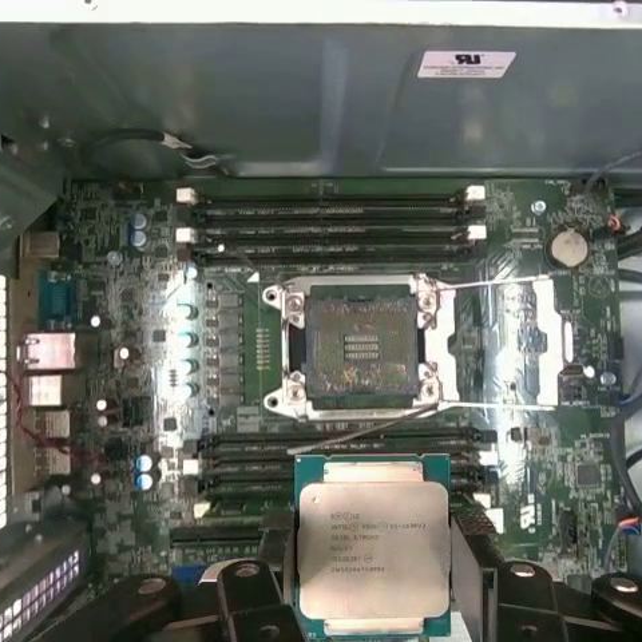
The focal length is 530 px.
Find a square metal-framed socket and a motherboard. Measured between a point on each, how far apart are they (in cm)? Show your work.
Square metal-framed socket: pixel (365, 355), depth ≈ 28.0 cm
Motherboard: pixel (232, 324), depth ≈ 27.6 cm
Gap in the image plane ≈ 7.2 cm
Depth gap = 28.0 - 27.6 = 0.4 cm
Straight-line distance = √(gap in the image plane² + depth gap²) = √(7.2² + 0.4²) = 7.2 cm
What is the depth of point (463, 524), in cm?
13.4
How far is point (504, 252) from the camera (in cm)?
28.9
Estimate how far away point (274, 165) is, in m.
0.273
